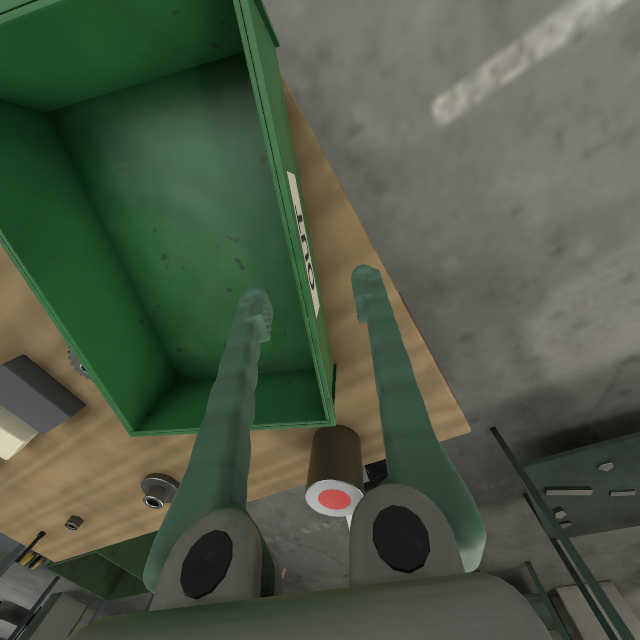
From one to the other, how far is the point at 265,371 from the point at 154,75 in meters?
0.331

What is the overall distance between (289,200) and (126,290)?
10.28 inches

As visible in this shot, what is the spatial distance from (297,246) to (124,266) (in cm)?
25.8

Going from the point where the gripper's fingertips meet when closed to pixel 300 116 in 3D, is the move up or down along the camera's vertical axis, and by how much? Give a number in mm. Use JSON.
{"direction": "up", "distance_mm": 173}

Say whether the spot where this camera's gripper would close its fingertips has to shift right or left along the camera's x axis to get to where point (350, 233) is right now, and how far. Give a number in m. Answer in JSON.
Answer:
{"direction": "right", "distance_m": 0.040}

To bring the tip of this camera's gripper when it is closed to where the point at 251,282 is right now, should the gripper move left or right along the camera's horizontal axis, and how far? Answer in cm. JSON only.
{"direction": "left", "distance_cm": 7.7}

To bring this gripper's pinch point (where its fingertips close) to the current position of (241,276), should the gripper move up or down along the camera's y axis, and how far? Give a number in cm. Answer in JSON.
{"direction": "up", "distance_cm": 3.5}

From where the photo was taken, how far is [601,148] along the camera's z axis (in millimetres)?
886

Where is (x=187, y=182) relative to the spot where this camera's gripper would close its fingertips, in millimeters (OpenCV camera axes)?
(-134, -127, 94)

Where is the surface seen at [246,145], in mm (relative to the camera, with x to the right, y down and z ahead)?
(-72, -171, 248)

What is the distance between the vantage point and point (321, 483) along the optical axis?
1.065ft

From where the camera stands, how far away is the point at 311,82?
0.881 meters

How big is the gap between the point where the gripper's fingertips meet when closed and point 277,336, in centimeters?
17.7

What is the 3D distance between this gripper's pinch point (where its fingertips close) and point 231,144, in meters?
0.190

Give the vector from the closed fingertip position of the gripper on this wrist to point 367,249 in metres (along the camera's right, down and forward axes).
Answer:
(0.059, -0.061, 0.110)

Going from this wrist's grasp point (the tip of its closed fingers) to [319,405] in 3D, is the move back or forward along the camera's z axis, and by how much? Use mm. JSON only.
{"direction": "forward", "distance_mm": 112}

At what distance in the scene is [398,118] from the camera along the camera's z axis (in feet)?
2.958

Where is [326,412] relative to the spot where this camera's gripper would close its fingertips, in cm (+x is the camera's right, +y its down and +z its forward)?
(1.3, 11.2, 8.6)

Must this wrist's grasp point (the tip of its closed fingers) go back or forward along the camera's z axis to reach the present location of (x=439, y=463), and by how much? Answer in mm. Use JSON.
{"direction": "back", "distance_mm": 118}

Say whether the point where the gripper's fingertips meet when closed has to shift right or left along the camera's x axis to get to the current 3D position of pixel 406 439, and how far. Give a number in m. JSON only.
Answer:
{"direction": "right", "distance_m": 0.027}
